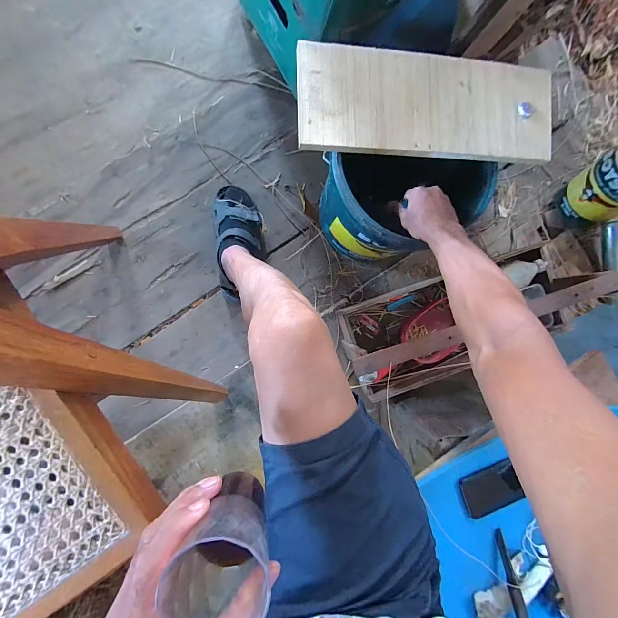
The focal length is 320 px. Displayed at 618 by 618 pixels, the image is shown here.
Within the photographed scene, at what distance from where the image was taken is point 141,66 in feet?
2.53

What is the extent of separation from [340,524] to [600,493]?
243 millimetres

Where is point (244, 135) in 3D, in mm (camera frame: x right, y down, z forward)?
(-167, -449, 816)

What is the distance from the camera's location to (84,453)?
32.3 centimetres

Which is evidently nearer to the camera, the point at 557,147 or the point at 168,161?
the point at 168,161

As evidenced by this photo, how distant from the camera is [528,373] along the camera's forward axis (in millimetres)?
264

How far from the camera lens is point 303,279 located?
845 millimetres

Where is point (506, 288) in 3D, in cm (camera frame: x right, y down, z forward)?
(22.5, -2.4, 35.8)

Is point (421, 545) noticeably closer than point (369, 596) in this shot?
No

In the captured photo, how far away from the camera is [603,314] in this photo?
2.858 ft

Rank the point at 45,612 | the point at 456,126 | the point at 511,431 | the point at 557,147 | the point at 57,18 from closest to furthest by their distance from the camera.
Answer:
the point at 511,431, the point at 45,612, the point at 456,126, the point at 57,18, the point at 557,147

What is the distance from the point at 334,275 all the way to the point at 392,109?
0.41 m

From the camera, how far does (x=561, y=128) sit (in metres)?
1.01

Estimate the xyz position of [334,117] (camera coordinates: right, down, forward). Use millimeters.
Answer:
(43, -313, 514)

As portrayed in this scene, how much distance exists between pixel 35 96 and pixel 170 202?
365 mm

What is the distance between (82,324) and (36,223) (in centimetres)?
44.5

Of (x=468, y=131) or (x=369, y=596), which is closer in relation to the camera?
(x=369, y=596)

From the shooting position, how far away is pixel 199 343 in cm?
79.7

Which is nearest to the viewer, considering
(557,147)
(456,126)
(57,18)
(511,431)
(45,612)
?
(511,431)

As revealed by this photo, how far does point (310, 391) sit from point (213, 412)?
54.5cm

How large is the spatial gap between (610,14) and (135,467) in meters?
2.13

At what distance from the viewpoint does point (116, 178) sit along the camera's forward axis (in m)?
0.77

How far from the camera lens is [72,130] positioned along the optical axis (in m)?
0.74
